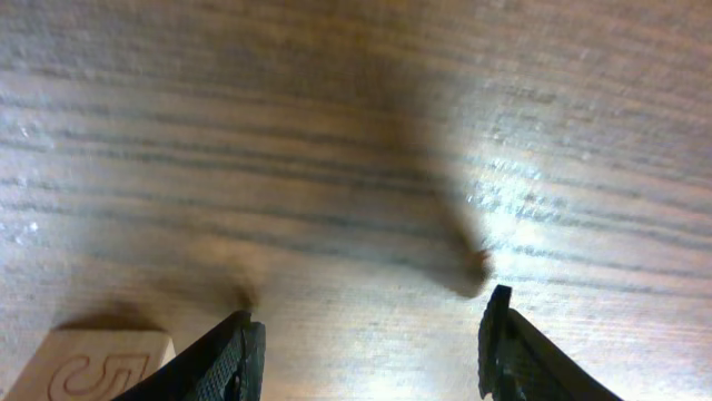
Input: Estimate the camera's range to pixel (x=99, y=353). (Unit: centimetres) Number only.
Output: 8.9
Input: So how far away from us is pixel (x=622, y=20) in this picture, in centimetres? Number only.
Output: 6.1
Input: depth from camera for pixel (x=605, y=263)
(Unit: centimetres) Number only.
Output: 9.9
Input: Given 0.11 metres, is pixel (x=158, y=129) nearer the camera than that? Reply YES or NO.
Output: YES
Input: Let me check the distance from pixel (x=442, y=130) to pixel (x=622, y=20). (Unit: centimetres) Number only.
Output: 3.4
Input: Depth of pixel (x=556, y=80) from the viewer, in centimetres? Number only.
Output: 6.6
